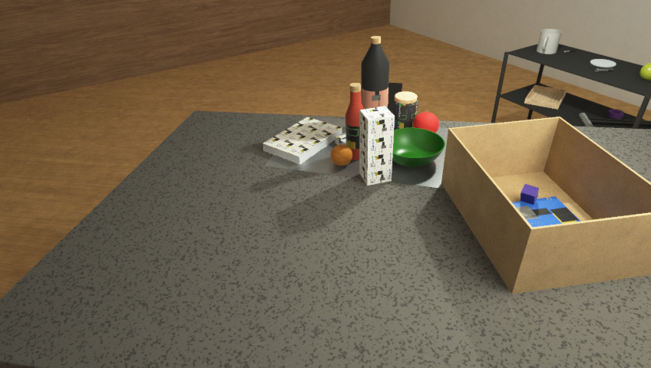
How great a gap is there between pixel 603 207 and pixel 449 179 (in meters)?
0.35

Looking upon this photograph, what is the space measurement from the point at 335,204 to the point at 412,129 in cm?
38.8

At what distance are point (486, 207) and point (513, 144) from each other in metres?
0.30

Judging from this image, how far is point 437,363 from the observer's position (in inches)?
28.74

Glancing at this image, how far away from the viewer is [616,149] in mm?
1276

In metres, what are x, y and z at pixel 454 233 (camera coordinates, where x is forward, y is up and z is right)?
(1.002, -0.117, 0.305)

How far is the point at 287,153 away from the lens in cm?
130.3

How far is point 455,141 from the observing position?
1042 mm

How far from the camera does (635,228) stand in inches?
30.83

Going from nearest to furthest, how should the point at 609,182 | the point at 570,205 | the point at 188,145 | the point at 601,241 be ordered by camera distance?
the point at 601,241
the point at 609,182
the point at 570,205
the point at 188,145

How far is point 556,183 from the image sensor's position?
113.7 cm

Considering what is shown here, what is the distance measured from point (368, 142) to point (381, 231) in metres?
0.24

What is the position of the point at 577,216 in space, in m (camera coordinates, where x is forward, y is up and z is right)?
(1.026, -0.079, 0.612)

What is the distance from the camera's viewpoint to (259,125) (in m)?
1.52

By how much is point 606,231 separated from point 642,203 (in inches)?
6.49

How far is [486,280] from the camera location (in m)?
0.88

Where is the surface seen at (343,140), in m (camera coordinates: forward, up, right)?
(1.347, 0.138, 0.058)

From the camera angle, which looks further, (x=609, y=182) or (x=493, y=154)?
(x=493, y=154)

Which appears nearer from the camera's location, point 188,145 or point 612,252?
point 612,252

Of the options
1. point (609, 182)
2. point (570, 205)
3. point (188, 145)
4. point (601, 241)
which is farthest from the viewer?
point (188, 145)

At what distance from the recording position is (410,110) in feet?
4.53

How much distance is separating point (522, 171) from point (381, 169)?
0.40 meters
